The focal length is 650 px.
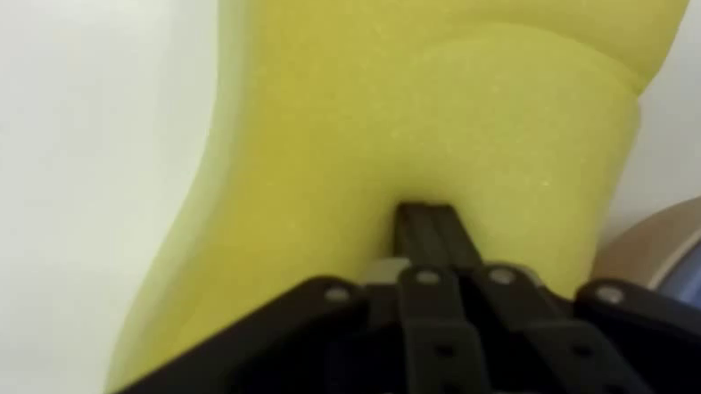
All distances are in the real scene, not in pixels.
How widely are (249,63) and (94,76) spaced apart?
0.068 meters

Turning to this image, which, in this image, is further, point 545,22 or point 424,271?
point 545,22

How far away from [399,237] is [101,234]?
0.345 feet

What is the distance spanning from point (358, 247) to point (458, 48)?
5.6 centimetres

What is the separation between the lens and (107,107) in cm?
20.7

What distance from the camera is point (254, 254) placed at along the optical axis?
0.167m

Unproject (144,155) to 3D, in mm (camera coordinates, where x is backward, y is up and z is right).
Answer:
(-210, 14, -68)

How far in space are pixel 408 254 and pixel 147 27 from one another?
0.398 ft

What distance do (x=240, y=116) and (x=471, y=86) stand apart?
59 millimetres

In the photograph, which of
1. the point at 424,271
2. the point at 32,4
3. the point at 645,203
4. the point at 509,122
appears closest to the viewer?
the point at 424,271

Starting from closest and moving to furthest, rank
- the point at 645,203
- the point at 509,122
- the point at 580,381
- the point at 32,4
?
the point at 580,381 < the point at 509,122 < the point at 32,4 < the point at 645,203

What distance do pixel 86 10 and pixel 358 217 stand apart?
114 mm

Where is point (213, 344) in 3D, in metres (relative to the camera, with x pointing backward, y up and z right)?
(-0.106, -0.024, -0.022)

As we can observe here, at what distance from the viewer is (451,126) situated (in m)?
0.165

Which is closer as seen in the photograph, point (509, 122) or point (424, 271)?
point (424, 271)

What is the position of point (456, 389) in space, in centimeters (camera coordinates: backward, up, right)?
(-9.1, -2.6, 1.4)

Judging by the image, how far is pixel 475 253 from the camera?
0.143 meters

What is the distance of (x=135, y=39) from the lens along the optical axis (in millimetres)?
207

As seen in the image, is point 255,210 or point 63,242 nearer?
point 255,210

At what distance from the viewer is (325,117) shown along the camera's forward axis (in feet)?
0.540

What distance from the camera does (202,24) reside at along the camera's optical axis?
0.212 meters

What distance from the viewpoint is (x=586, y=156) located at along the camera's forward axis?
16.8 centimetres

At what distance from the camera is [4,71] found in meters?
0.199
